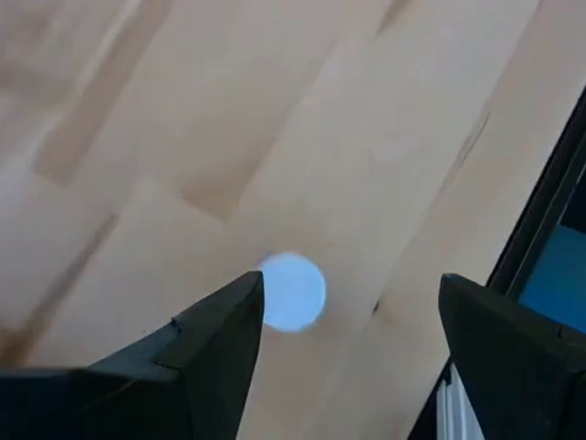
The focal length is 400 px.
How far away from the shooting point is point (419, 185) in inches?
8.42

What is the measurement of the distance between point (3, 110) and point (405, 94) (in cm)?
19.6

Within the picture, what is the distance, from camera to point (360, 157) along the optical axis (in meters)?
0.21

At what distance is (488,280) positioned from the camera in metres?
0.22

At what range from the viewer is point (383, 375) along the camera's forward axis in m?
0.21

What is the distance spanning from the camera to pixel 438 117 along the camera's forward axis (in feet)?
0.71

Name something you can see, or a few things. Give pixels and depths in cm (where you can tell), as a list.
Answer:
- black frame rail (565, 183): 21.8 cm
- white medicine bottle (292, 291)

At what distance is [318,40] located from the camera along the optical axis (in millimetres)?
208

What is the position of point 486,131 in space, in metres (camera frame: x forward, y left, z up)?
(0.219, -0.112, 0.051)

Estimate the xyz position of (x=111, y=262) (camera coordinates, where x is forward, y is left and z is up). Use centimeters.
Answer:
(19.4, 8.6, -2.0)

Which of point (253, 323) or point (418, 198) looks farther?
point (418, 198)

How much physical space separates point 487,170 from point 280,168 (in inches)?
4.69

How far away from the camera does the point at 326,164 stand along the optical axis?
8.18 inches

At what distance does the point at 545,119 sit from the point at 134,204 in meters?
0.23

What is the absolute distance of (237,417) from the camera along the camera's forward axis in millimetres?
83

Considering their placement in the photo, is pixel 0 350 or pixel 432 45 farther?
pixel 432 45

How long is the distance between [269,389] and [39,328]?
111 millimetres

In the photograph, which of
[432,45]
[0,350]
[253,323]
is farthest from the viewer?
[432,45]
